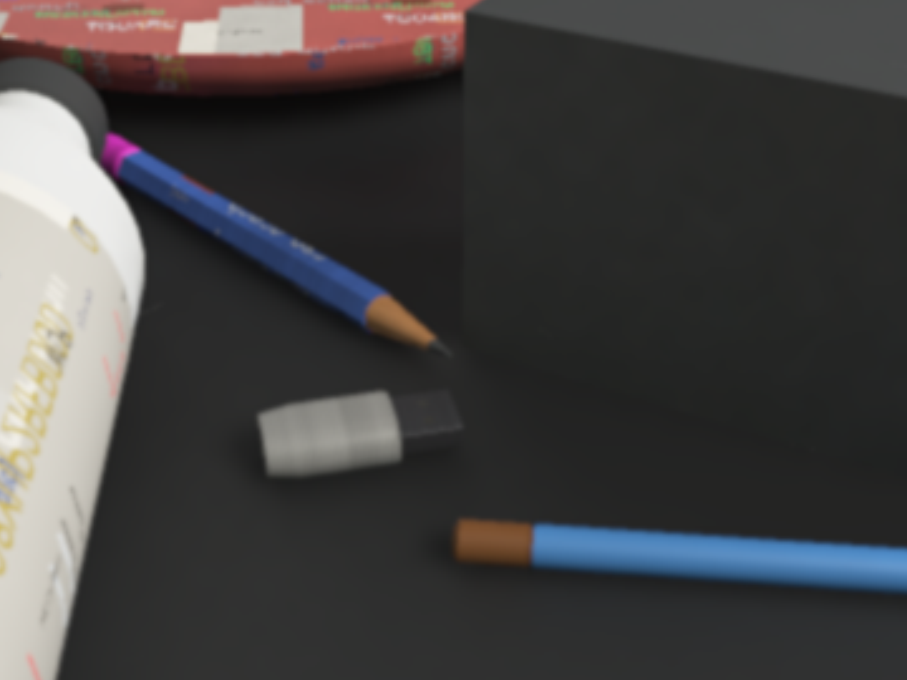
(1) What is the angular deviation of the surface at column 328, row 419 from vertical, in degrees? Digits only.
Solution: 88
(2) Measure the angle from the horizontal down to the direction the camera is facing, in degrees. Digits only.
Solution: 34
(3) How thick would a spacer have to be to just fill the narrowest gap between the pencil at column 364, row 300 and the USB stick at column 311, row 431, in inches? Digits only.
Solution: 0.6
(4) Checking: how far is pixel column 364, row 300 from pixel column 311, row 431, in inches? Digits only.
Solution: 1.8
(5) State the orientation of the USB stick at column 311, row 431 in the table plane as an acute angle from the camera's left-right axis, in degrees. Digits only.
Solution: 14
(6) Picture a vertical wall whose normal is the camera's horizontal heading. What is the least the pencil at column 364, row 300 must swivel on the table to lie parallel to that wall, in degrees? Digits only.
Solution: 46
